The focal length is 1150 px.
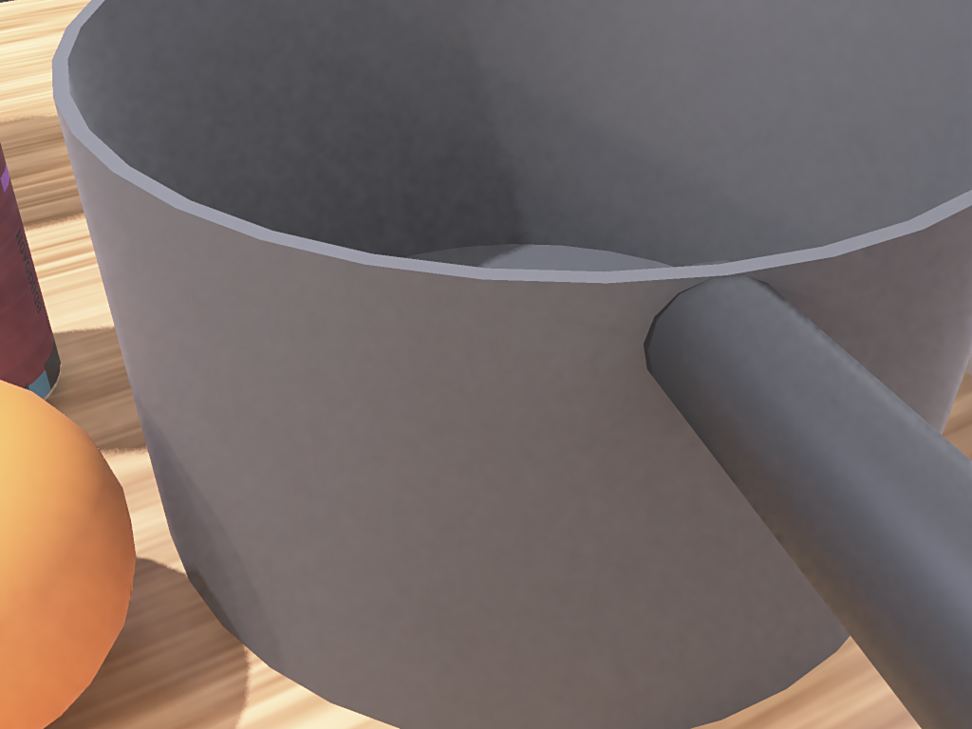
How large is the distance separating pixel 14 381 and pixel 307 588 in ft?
0.42

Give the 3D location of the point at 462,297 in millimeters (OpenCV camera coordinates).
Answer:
(-3, -10, 165)

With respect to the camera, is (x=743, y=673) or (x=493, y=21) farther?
(x=493, y=21)

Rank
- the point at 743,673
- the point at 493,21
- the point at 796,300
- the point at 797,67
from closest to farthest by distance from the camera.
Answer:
the point at 796,300
the point at 743,673
the point at 797,67
the point at 493,21

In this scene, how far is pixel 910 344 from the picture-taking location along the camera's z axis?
7.58 inches

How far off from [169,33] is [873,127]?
0.588 feet

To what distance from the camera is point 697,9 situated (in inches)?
12.77

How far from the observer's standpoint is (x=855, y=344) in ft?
0.60

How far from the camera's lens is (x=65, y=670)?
0.21m

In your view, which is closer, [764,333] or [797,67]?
[764,333]

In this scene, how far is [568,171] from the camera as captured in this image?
1.201 ft

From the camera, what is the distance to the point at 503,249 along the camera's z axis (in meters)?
0.38

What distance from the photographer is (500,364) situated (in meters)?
0.17

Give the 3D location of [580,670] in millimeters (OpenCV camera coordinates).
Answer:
(18, 58, 217)

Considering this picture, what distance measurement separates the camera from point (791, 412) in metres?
0.13

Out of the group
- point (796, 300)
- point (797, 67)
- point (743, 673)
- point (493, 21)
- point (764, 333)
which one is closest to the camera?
point (764, 333)

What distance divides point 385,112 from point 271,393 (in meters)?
0.17

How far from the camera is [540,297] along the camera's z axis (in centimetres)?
16.3

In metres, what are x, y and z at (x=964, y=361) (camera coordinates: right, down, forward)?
(0.095, -0.001, 0.226)

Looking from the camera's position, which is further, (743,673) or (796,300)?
(743,673)

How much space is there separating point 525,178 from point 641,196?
0.04 meters

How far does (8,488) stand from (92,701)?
0.211ft

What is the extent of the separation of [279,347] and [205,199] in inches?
5.43
